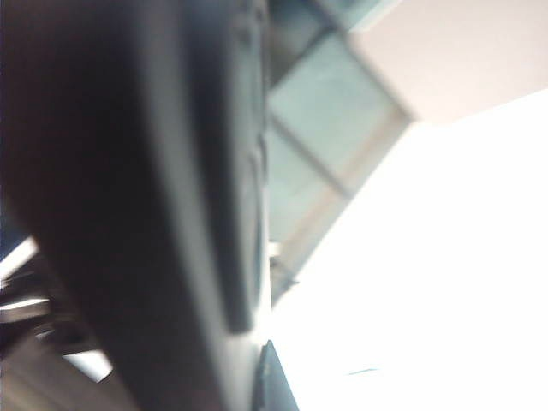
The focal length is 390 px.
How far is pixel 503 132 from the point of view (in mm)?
780

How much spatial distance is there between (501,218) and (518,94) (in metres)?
0.322

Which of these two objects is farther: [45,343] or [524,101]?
[524,101]

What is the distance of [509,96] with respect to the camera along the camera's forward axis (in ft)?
2.574

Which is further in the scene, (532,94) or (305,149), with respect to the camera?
(305,149)

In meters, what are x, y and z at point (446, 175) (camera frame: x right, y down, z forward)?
(0.356, -0.060, 0.830)

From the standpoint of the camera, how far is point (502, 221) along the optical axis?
0.592 meters

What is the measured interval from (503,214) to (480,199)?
0.250 feet

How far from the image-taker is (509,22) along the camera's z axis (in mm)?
675

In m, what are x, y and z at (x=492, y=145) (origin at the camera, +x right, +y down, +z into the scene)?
(0.423, -0.115, 0.774)

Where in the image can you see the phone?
(102, 214)

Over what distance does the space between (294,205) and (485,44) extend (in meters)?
2.291

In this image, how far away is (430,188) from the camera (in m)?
0.844

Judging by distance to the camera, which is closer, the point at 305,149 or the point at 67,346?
the point at 67,346

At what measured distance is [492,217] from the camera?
24.23 inches

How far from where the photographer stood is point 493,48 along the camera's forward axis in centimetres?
72.7

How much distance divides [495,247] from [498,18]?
412mm

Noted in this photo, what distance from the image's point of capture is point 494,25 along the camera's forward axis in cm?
69.6
